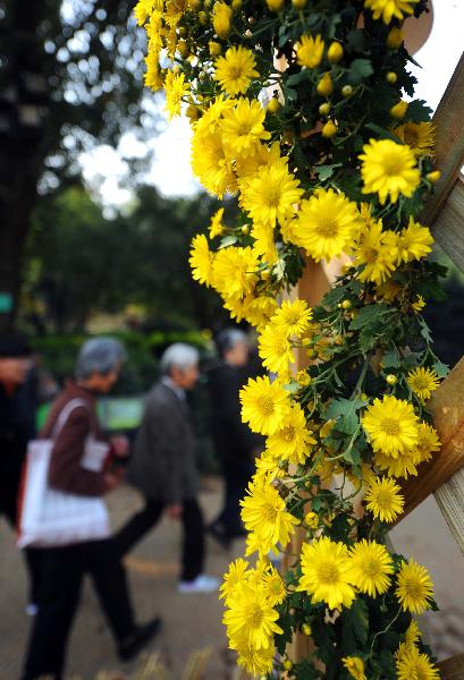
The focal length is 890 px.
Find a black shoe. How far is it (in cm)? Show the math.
Location: (138, 639)
Endpoints: (119, 657), (160, 619)
Span in pixels = √((160 − 119)² + (657 − 619)²) = 56 px
True span ≈ 29.0 cm
Depth = focal length × true span / span in pixels = 890 × 29.0 / 56 = 460.9 cm
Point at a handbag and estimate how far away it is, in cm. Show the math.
Location: (57, 504)
Endpoints: (56, 545), (69, 401)
Span in pixels = √((69 − 56)² + (545 − 401)²) = 145 px
True span ≈ 70.4 cm
Depth = focal length × true span / span in pixels = 890 × 70.4 / 145 = 432.1 cm
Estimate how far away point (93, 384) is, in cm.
444.6
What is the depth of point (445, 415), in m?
2.53
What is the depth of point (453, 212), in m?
2.53
